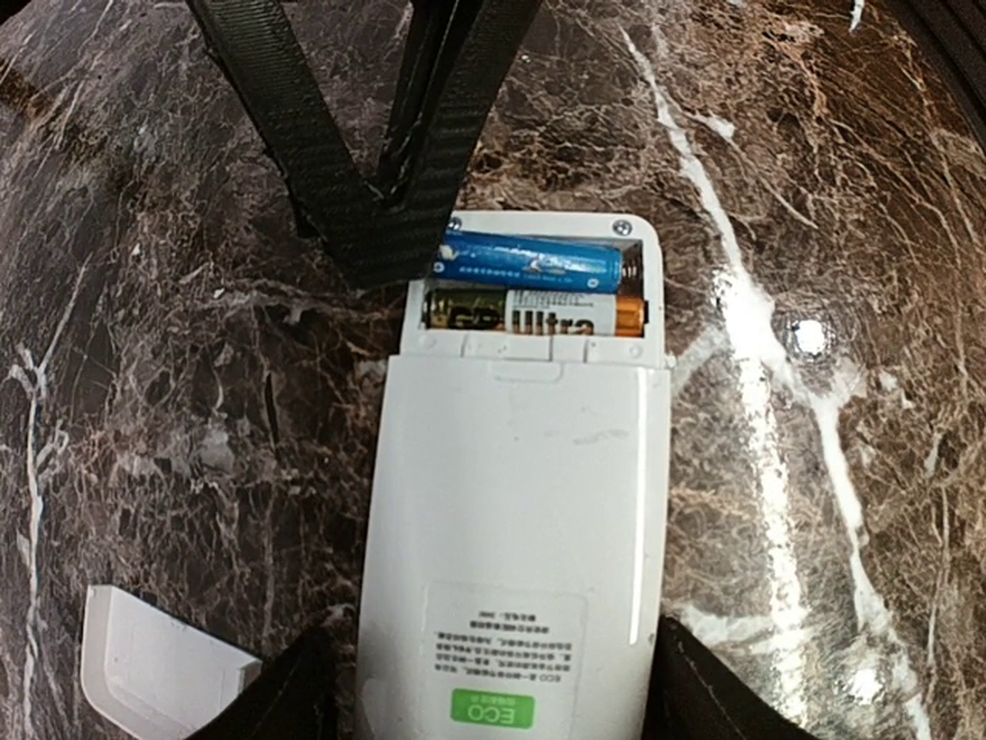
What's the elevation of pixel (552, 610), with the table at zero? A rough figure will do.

Around 18 millimetres

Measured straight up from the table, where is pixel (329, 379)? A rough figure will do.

Around 0 millimetres

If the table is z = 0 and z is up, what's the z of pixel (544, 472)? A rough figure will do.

Around 17 millimetres

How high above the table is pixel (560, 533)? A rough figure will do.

Around 18 millimetres

